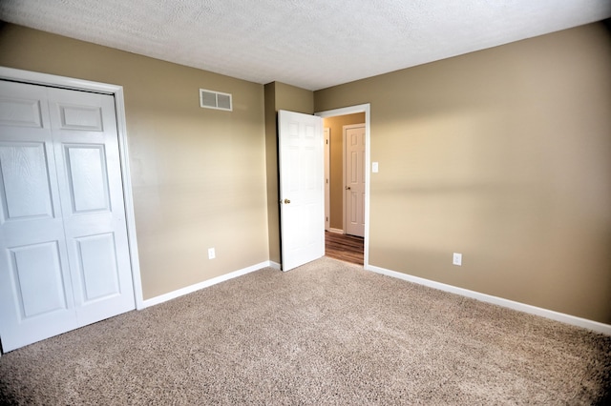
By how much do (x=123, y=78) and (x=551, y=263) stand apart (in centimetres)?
411

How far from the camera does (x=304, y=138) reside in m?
3.78

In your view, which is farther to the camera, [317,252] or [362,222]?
[362,222]

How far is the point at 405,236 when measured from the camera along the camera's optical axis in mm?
3328

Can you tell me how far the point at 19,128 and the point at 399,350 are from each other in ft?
10.8

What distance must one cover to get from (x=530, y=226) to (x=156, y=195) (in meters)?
3.51

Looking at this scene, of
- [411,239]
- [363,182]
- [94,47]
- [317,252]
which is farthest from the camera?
[363,182]

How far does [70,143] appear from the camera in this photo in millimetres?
2344

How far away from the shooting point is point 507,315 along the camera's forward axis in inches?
100

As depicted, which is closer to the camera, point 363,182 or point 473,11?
point 473,11

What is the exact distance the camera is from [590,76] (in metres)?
2.19

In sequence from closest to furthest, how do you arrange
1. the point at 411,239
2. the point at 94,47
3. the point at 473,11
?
the point at 473,11, the point at 94,47, the point at 411,239

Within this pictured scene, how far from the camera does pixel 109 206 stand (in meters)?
2.57

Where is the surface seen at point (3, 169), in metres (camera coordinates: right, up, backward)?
(-2.23, 0.25, -2.09)

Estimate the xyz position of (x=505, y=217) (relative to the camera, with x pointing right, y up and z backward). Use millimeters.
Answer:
(1858, -138, -2635)

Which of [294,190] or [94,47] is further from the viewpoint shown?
[294,190]

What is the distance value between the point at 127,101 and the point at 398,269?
3360 mm

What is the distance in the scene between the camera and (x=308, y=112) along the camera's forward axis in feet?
13.2

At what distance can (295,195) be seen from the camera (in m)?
3.72

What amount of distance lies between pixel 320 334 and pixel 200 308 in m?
1.24

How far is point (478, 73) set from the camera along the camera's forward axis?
2.67 m

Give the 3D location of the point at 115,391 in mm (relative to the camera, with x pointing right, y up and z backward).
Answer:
(-1189, -1177, -1771)

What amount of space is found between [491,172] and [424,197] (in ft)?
2.21
